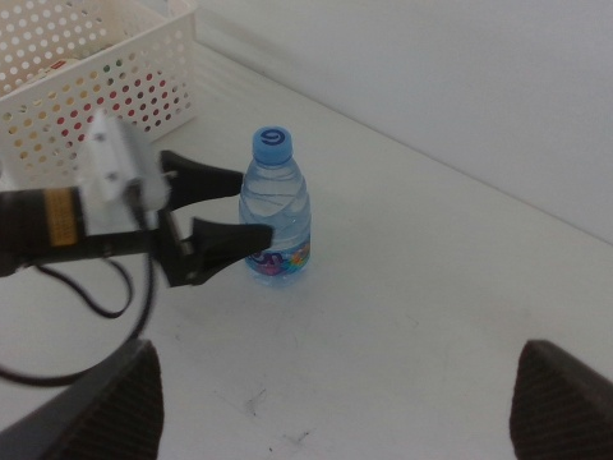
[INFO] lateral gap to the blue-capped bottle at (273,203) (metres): 0.033 to the left
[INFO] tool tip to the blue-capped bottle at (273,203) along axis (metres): 0.358
